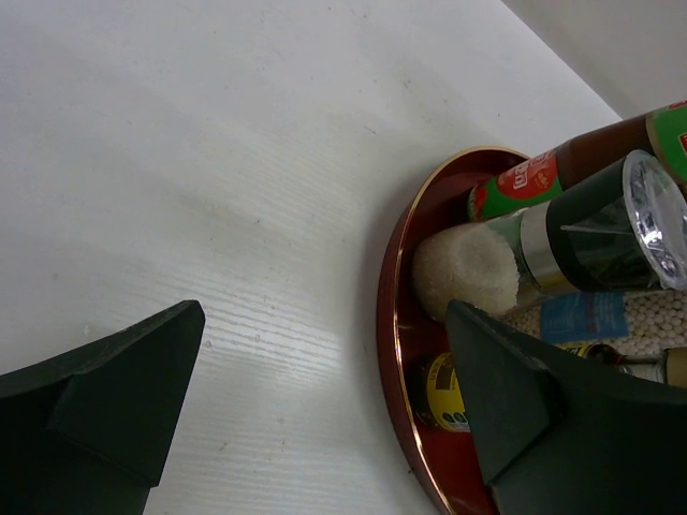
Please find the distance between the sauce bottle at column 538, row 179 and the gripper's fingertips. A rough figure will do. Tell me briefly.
Measured from the fingertips, the sauce bottle at column 538, row 179 is 0.17 meters away.
